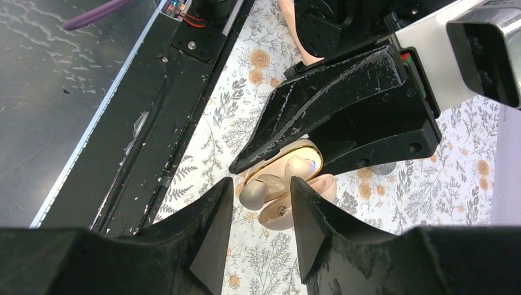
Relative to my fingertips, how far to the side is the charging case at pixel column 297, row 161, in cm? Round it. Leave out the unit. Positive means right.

2

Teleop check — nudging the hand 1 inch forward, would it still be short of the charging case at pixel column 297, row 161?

No

